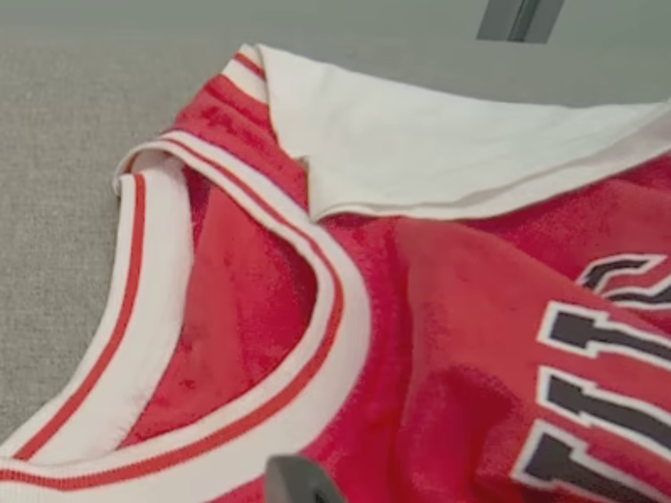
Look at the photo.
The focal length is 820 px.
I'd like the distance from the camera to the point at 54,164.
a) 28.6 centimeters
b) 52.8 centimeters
a
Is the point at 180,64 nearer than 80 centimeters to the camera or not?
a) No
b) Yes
b
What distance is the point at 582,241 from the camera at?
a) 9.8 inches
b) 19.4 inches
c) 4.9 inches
a
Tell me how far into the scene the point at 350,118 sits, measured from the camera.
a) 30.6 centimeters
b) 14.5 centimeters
a
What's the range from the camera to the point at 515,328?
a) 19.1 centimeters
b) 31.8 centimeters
a
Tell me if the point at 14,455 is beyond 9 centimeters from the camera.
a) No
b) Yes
b
